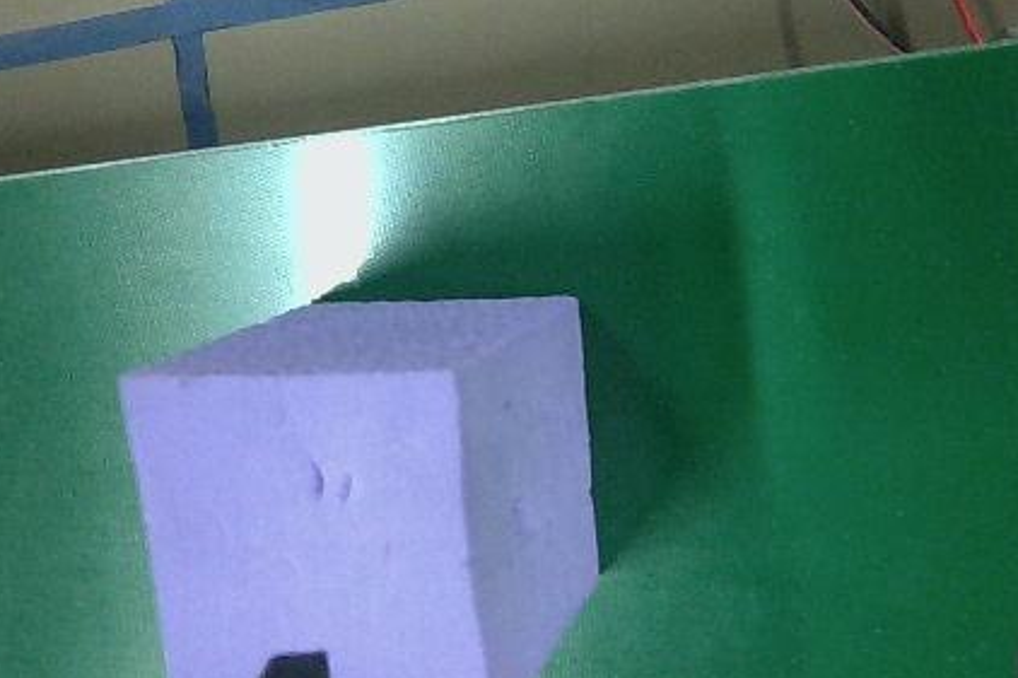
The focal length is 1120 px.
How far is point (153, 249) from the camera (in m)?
0.25
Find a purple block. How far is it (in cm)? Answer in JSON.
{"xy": [367, 469], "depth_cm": 17.6}
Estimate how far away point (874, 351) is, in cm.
20.7
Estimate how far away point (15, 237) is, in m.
0.26
